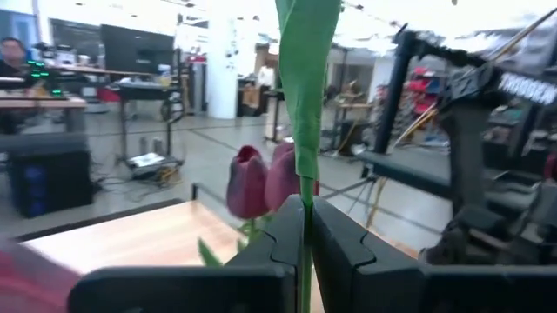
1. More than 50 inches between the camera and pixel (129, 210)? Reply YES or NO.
YES.
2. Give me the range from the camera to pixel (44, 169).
Approx. 80 inches.
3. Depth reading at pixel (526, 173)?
Approx. 29 inches.
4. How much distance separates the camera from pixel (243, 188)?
Approx. 7 inches.
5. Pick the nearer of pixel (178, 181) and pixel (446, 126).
Pixel (446, 126).
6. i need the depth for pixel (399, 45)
Approx. 34 inches.
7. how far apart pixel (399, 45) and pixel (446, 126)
Approx. 19 inches.
